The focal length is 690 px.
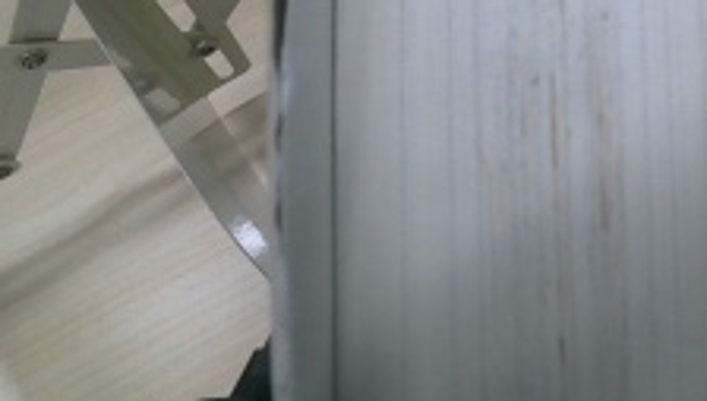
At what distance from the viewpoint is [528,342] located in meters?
0.065

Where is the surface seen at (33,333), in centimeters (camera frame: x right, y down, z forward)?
(-13.1, 5.5, 29.4)

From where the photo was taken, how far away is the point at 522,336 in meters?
0.065

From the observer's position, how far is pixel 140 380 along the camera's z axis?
288mm

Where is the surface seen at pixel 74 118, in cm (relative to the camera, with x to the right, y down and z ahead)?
(-11.7, -3.4, 31.0)

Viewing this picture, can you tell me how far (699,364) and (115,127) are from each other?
28.5cm

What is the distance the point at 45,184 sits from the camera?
305mm

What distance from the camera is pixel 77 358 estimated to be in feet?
0.955

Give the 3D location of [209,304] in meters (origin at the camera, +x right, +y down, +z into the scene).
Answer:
(-0.059, 0.044, 0.292)

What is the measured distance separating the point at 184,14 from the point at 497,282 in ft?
0.887

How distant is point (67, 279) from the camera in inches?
11.71

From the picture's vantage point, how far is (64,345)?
292 mm

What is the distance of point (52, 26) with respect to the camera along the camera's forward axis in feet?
0.653

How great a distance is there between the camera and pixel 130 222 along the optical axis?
0.301 metres
